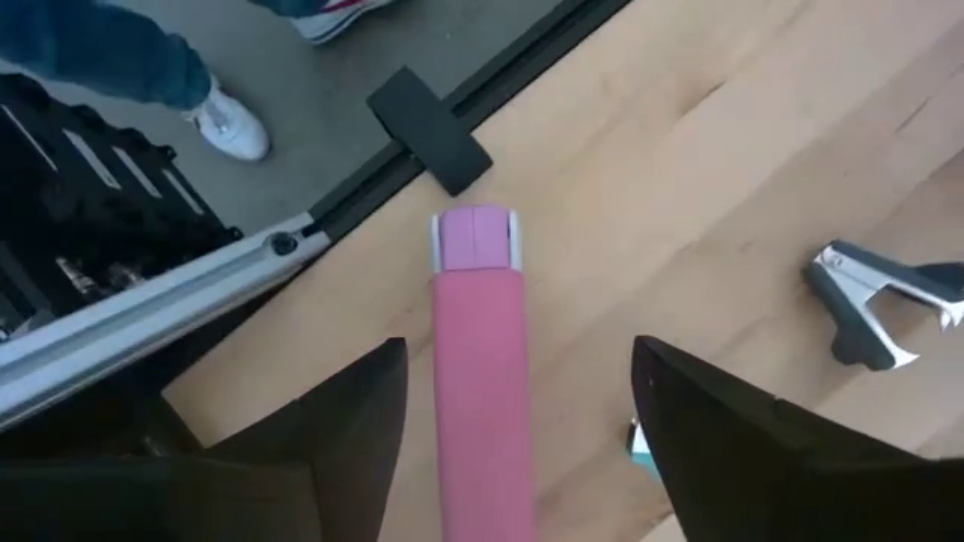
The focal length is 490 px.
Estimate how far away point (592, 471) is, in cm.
23.5
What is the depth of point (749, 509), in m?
0.068
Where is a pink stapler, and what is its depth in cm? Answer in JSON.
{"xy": [482, 375], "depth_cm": 17.8}
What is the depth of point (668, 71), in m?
0.239
